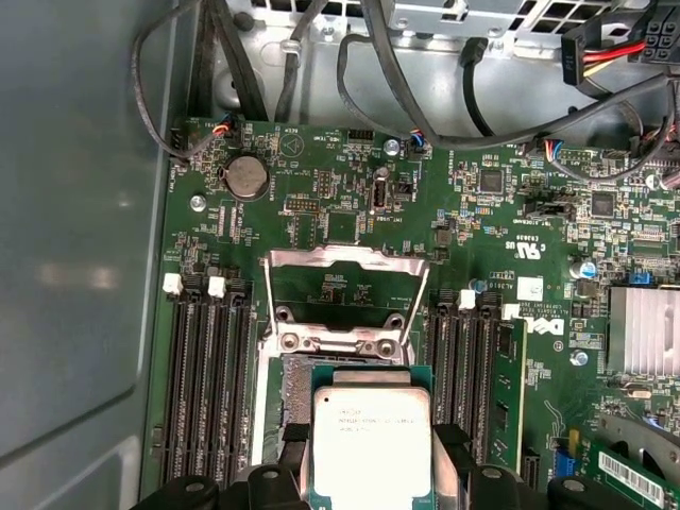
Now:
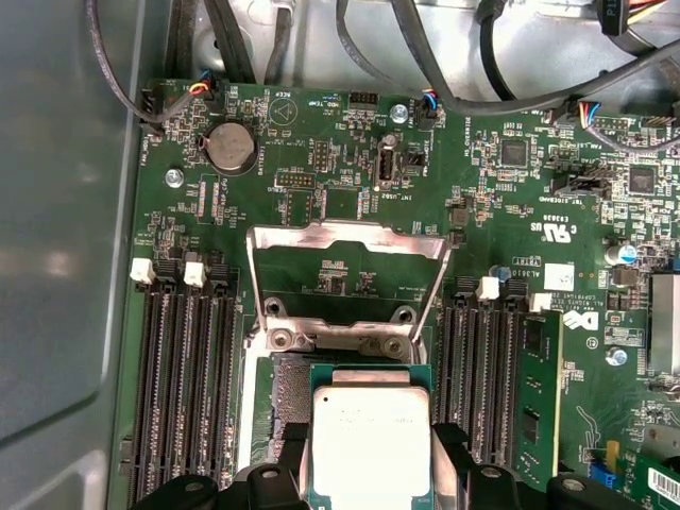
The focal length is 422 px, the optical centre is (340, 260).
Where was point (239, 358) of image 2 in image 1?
[254, 358]
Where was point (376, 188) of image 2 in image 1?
[372, 212]
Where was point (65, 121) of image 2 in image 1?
[114, 163]
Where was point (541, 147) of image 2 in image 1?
[515, 176]
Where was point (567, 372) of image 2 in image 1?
[537, 371]
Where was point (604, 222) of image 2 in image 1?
[569, 241]
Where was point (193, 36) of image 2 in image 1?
[213, 77]
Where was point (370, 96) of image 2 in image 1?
[366, 132]
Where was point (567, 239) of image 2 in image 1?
[537, 256]
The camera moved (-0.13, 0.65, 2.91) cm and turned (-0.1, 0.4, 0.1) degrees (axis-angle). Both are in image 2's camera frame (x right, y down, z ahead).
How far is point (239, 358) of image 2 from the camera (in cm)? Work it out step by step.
In image 1: (254, 358)
Lens distortion: small
Corrected for the turn = (254, 358) rotated by (0.1, -0.4, -0.1) degrees = (251, 358)
Parallax in x = 251 - 239 = 12 px
Pixels from centre = 251 - 340 = -89 px
Depth = (focal length * move right - pixels from centre * move ahead) / parallax = (422 * (-0.13) - (-89) * 2.91) / 12 = (-54.86 - (-258.99)) / 12 = 204.13 / 12 = 17.0 cm
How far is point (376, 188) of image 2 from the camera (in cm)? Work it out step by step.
In image 1: (372, 212)
Lens distortion: small
Corrected for the turn = (372, 212) rotated by (0.1, -0.4, -0.1) degrees = (369, 211)
Parallax in y = 211 - 188 = 23 px
Pixels from centre = 211 - 260 = -49 px
Depth = (focal length * move down - pixels from centre * move ahead) / parallax = (422 * 0.65 - (-49) * 2.91) / 23 = (274.3 - (-142.59)) / 23 = 416.89 / 23 = 18.1 cm
